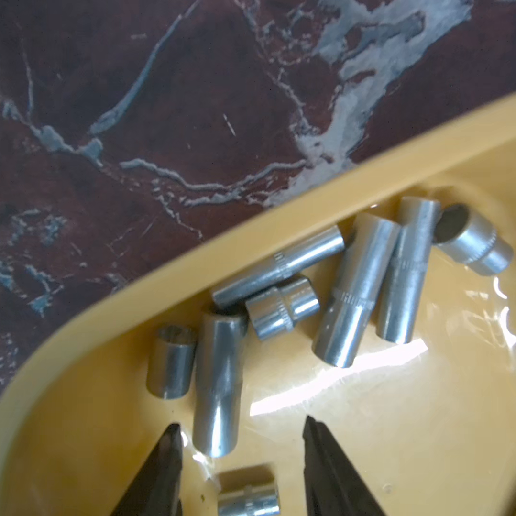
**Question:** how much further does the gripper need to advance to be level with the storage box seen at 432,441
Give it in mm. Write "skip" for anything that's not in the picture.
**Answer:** Approximately 21 millimetres

